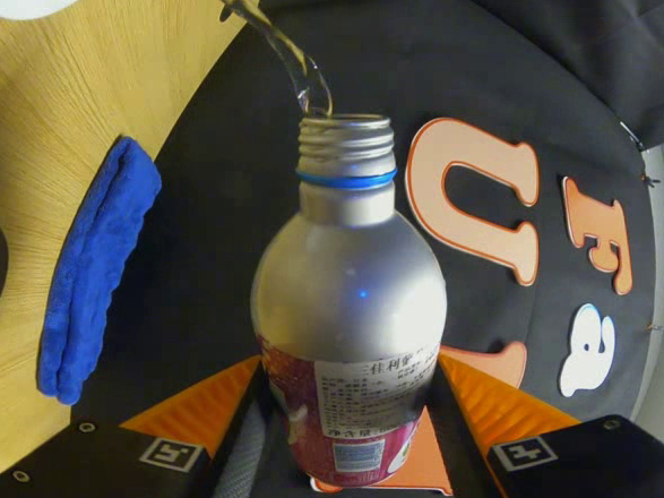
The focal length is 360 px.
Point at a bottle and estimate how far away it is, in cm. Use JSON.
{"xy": [350, 300], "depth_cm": 8.8}
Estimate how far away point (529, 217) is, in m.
0.732
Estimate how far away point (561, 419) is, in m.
0.075
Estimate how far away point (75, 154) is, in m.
0.273
